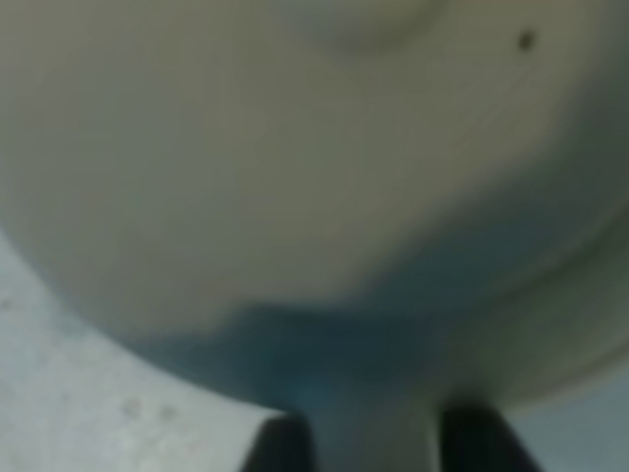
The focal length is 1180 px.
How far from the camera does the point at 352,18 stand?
5.87 inches

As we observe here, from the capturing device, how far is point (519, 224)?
0.494ft

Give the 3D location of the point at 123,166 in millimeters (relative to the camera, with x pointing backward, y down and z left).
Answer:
(-154, -9, 25)

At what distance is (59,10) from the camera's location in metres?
0.15

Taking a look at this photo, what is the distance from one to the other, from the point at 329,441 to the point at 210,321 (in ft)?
0.16

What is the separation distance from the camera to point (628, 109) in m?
0.15

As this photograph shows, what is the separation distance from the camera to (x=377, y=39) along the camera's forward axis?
150mm

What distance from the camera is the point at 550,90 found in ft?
0.49

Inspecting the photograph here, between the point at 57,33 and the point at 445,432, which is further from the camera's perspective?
the point at 57,33

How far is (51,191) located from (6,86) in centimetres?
1.5

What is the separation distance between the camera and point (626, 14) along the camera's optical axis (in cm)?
14.8

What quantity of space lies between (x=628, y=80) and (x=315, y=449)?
6.9cm

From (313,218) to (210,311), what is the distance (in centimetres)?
1.8

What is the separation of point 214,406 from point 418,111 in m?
0.05

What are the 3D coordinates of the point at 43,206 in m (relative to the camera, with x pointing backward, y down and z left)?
(-0.159, -0.004, 0.036)

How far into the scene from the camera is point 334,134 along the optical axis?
151 millimetres

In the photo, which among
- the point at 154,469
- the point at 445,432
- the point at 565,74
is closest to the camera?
the point at 445,432

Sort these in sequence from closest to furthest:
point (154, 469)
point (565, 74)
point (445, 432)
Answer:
point (445, 432) → point (565, 74) → point (154, 469)

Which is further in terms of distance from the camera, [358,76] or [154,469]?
[154,469]

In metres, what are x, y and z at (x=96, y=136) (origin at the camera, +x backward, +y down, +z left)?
(-0.155, -0.013, 0.029)

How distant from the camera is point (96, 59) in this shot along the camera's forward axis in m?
0.15

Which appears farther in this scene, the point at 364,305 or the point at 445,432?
the point at 364,305
